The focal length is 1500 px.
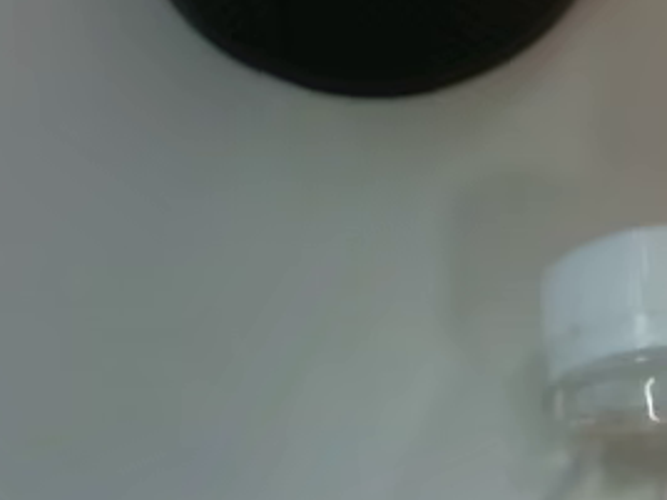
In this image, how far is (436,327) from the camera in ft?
0.76

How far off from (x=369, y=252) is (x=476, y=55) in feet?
0.12

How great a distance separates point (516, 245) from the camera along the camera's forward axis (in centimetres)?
23.5

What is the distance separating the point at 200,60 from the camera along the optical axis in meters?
0.25

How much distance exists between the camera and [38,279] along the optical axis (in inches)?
9.25

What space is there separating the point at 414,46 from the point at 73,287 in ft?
0.21

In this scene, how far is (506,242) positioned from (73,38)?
78 mm

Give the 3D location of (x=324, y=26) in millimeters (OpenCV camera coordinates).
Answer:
(-1, -33, 229)

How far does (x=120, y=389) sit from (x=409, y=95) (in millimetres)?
66

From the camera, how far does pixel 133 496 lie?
0.727 ft

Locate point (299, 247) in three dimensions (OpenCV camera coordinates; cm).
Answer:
(-0.5, 0.0, 23.6)

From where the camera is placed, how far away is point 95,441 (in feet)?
0.74

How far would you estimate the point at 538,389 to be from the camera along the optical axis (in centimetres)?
22.6

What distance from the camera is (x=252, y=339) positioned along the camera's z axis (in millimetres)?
230

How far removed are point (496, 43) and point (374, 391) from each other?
5.8cm

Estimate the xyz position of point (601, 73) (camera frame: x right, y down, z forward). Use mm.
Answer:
(43, -28, 246)

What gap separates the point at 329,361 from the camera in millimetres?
229

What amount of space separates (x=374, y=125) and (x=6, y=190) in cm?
5.9
